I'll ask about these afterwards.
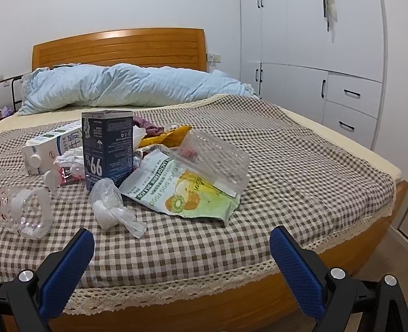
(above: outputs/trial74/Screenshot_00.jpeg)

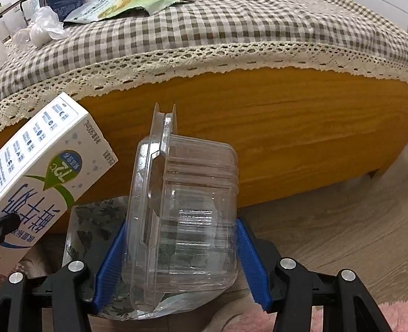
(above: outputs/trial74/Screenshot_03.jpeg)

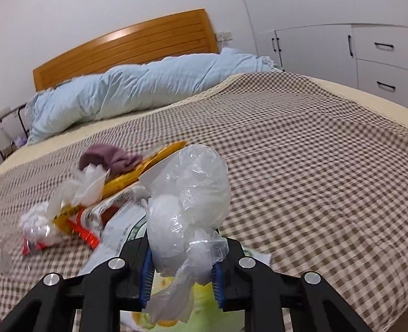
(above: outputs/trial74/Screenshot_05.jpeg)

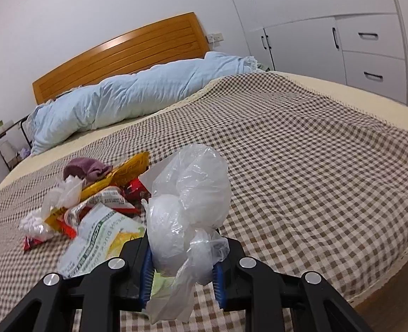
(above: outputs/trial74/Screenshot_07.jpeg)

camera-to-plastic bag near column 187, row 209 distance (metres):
0.092
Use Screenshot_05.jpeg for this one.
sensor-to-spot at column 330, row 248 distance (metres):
0.178
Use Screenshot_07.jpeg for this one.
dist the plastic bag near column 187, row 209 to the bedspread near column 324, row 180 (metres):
0.251
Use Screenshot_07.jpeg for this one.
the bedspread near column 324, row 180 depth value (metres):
0.270
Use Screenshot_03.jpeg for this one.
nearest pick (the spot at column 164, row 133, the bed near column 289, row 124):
spot at column 164, row 133
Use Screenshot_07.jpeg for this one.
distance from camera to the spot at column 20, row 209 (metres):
0.473
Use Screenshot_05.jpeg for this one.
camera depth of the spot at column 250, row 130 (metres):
0.432
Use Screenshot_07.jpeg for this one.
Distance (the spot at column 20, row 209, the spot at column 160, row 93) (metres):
0.712
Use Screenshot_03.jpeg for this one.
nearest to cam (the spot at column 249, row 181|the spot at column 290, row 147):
spot at column 290, row 147
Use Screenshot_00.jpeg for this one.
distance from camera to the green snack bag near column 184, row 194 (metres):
0.321
